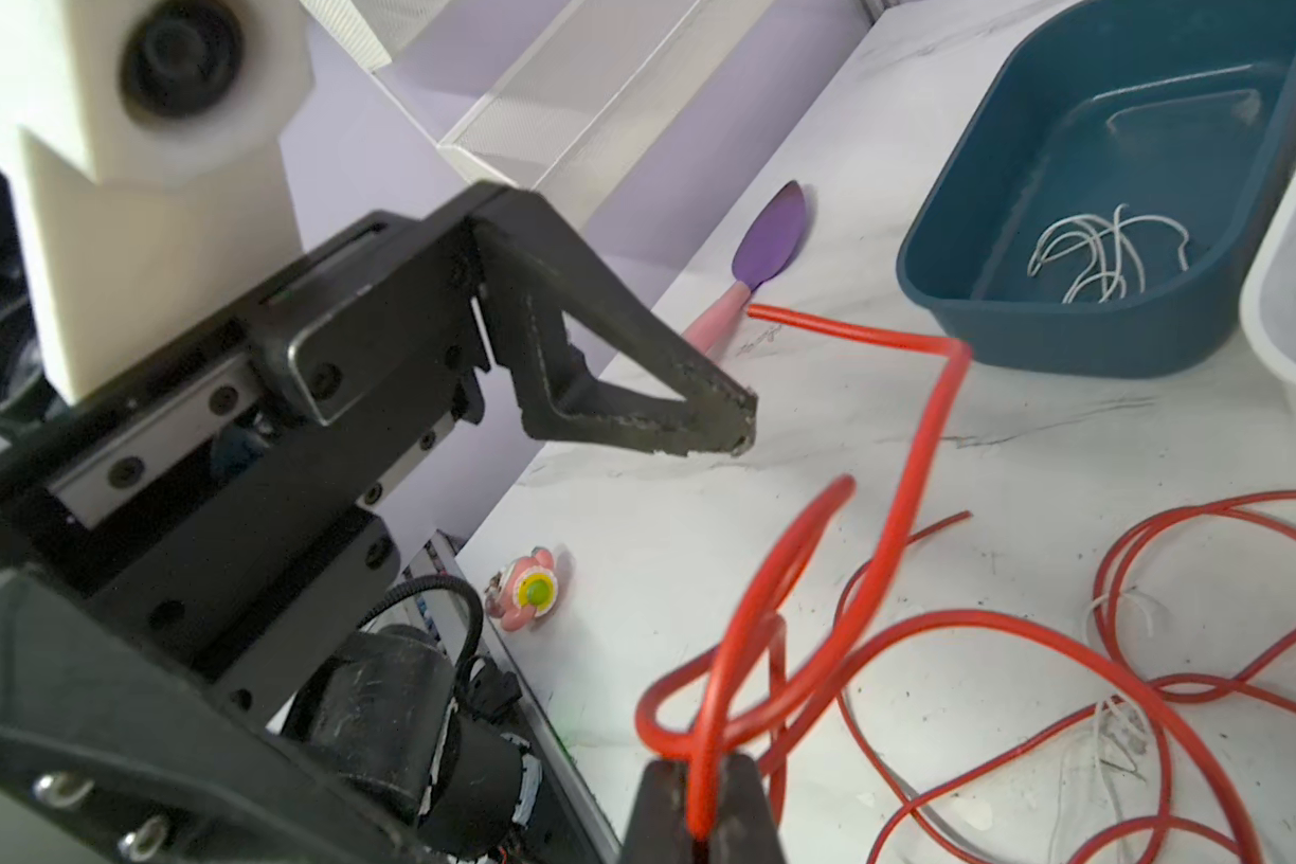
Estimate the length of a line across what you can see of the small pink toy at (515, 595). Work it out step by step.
Real size ≈ 5.9 cm
Edge pixels: (487, 612), (557, 572)
Size in pixels = √((557 − 487)² + (612 − 572)²) = 81 px
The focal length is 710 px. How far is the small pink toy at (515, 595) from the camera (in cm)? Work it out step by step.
Distance = focal length × real size ÷ size in pixels = 710 × 5.9 ÷ 81 = 51.7 cm
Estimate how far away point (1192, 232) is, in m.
0.375
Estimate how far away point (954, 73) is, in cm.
62.0
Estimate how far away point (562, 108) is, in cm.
63.3
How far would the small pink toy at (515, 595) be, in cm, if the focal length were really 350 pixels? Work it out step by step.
Distance = focal length × real size ÷ size in pixels = 350 × 5.9 ÷ 81 = 25.5 cm
